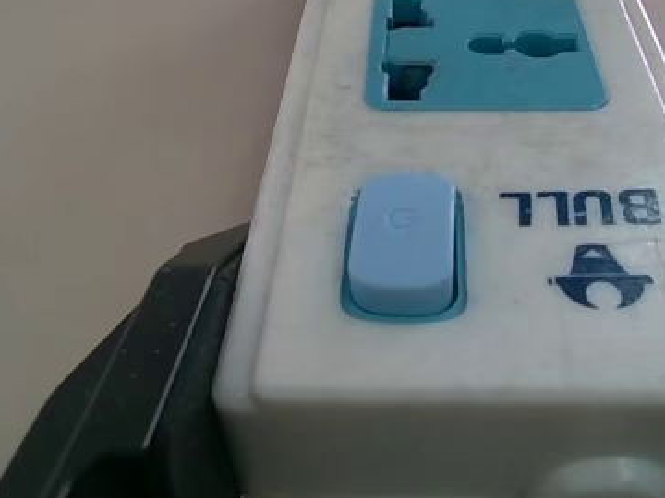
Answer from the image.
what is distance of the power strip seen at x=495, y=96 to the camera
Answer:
9.8 centimetres
